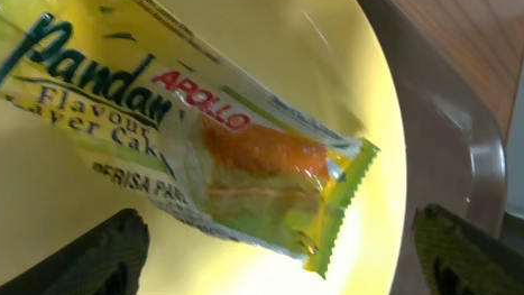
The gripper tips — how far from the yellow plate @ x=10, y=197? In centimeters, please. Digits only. 6.7
